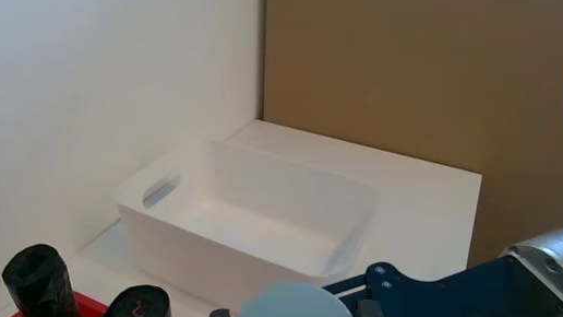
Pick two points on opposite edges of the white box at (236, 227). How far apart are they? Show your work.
Real size ≈ 21.9 cm
Edge pixels: (213, 302), (260, 151)
Apparent size = sqrt((260 - 213)^2 + (302 - 151)^2) = 158 px
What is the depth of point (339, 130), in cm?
90.4
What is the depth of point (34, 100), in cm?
47.8
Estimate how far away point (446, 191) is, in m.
0.765
